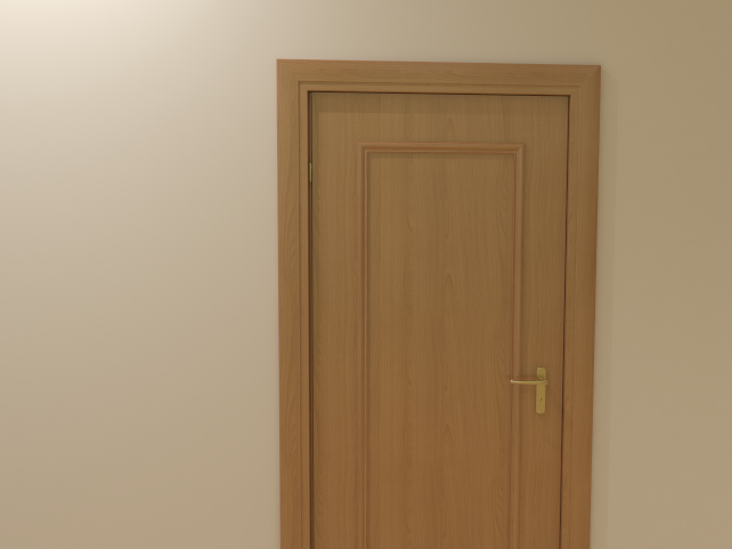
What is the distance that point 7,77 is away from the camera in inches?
125

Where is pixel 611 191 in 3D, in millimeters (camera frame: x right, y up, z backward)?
(802, 272, -3255)

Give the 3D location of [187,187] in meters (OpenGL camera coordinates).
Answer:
(-0.56, 0.27, -3.22)

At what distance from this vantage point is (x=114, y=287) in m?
3.24

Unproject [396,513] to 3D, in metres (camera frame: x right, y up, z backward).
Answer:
(0.10, -0.79, -3.35)

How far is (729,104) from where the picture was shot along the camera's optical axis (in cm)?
324

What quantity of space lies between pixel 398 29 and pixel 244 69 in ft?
1.63

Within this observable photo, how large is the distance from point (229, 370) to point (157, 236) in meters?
0.48

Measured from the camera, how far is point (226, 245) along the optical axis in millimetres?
3240

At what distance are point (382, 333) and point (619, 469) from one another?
0.92m

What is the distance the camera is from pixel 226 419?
3292 millimetres

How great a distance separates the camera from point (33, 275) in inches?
127

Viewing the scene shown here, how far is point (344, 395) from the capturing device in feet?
10.8

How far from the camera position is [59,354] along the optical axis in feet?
10.7

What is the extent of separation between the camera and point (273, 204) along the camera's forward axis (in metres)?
3.23

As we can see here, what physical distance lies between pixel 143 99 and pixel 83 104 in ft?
0.59

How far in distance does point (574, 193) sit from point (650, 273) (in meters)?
0.37

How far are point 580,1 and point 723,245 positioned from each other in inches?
36.5
